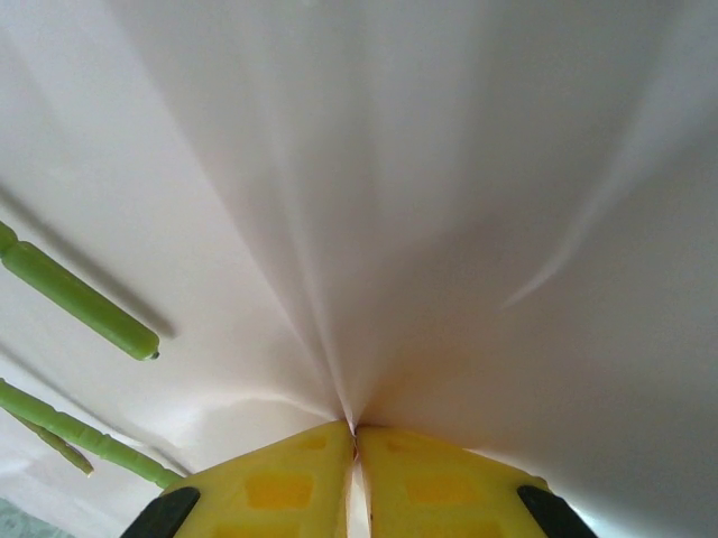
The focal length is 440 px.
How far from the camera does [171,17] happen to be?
0.156 ft

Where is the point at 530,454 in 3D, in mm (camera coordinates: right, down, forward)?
(30, 32, 78)

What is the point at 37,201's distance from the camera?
7.4 cm

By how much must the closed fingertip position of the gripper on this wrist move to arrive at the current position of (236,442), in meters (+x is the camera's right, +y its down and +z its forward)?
(-0.031, 0.007, 0.016)

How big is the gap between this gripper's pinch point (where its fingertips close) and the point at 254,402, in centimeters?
2.4

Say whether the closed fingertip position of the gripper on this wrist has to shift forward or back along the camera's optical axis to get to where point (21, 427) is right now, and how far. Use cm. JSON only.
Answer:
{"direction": "forward", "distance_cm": 6.5}

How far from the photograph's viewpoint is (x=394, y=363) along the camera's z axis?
71 millimetres

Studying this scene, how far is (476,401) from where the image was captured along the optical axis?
0.072m

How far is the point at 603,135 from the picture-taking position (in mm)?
42

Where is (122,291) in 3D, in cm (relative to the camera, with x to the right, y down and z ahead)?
(-4.4, 0.3, 8.2)

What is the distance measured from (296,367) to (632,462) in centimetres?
5.8

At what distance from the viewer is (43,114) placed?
0.062 meters

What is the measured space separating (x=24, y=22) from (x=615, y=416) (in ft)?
0.314

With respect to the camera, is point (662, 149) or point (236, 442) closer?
point (662, 149)

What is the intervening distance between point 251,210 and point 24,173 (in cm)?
4.1

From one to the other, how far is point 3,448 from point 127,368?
141 mm

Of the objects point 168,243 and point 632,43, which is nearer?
point 632,43

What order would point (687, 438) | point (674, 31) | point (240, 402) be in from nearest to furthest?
point (674, 31), point (687, 438), point (240, 402)

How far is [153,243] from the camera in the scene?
0.234 feet

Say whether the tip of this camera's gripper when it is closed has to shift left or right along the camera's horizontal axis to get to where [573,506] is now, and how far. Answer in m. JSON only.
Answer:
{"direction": "right", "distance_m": 0.040}

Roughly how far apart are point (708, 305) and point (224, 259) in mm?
63

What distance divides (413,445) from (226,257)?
0.045 metres

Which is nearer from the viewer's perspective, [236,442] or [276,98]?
[276,98]

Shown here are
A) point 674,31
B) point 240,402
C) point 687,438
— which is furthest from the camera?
point 240,402

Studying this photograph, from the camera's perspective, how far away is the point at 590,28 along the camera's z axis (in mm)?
38

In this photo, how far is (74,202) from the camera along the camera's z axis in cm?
7.1

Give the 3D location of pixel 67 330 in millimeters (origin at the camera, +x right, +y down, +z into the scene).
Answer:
(-66, 13, 98)
